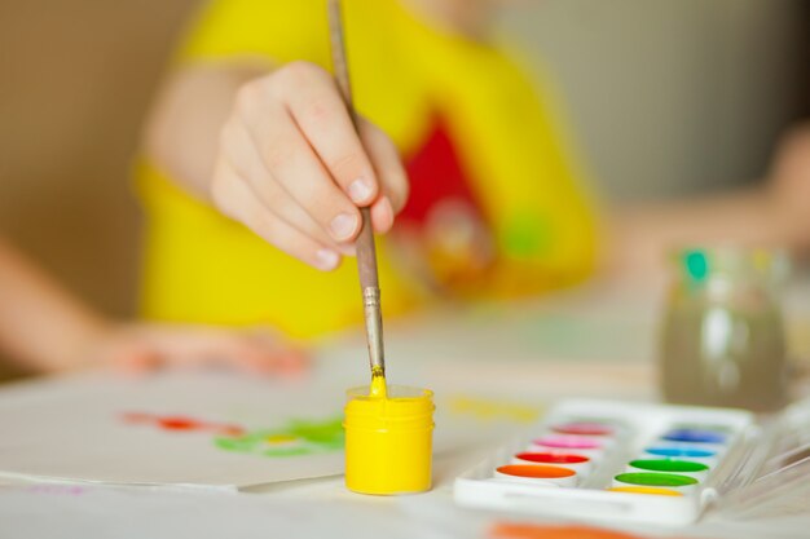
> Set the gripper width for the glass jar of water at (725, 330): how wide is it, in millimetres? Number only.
72
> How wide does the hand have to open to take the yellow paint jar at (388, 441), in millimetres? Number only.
32
